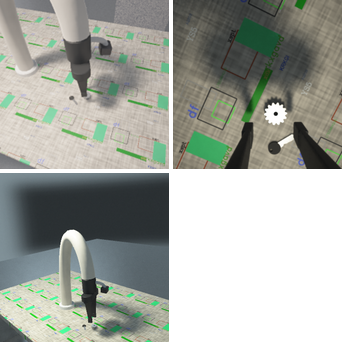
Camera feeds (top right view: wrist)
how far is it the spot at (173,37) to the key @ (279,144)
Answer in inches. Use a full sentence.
The key @ (279,144) lies at a distance from the spot at (173,37) of about 8.1 in.
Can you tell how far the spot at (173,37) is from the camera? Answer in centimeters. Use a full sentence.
The spot at (173,37) appears at a camera distance of 18.2 cm.
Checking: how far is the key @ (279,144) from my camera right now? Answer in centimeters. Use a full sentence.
The z-distance from the camera to the key @ (279,144) is 18.8 cm.
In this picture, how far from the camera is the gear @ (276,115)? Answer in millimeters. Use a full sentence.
Seen from the camera, the gear @ (276,115) lies at a depth of 176 mm.
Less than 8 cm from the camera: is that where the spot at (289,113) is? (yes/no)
No
